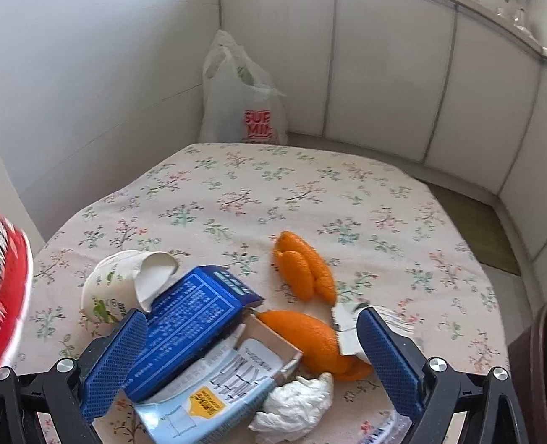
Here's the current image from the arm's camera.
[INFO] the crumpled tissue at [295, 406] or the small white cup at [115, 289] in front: the crumpled tissue
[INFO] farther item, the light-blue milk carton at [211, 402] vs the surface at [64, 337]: the surface at [64, 337]
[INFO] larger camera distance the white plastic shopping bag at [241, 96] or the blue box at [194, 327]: the white plastic shopping bag
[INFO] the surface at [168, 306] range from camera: 17.8 centimeters
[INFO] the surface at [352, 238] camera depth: 29.9 centimeters
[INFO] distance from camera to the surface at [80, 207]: 43.7 centimeters
